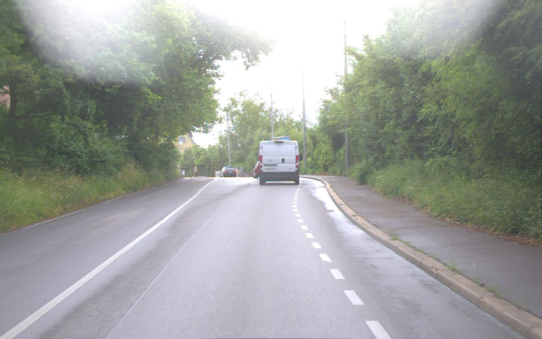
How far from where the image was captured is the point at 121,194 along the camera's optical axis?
38.8m

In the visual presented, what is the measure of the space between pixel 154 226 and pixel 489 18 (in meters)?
9.74

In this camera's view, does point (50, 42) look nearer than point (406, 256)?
No

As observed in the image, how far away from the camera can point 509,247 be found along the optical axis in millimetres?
13848

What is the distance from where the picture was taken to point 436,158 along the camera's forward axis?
2877 cm

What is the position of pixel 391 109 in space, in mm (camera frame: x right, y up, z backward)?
(4290, 1991, -34052)

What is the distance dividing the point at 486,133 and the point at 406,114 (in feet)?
37.1

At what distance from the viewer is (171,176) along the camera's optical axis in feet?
199

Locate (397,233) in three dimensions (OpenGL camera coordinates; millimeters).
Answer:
(2284, -1191, -17287)

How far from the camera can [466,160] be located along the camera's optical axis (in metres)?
24.2

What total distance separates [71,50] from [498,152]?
51.1 feet

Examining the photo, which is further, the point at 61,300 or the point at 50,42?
the point at 50,42

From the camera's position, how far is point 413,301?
10.4 metres

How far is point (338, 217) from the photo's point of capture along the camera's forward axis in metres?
23.1

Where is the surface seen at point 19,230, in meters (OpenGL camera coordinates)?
(-5.65, -1.46, -21.92)

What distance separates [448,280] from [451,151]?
15.2 metres

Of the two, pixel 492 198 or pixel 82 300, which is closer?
pixel 82 300

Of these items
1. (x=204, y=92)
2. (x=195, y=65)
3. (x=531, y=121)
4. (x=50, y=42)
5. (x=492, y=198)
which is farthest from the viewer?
(x=204, y=92)

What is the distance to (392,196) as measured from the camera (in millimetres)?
30075

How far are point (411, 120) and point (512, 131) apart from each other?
13.9 metres

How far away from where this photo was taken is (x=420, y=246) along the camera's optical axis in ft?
47.9

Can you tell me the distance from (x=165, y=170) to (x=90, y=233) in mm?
38846

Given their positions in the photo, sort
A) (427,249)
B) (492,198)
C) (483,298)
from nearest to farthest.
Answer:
(483,298) < (427,249) < (492,198)
